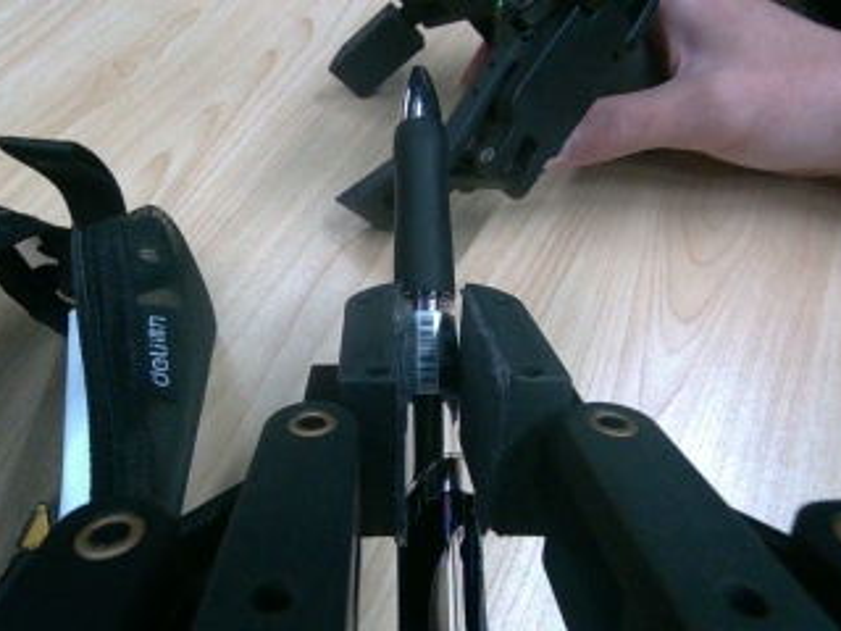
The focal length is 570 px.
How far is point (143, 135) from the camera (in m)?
0.260
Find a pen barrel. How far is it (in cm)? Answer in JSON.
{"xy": [424, 232], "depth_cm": 11.0}
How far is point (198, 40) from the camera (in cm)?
29.6
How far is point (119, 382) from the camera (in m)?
0.120
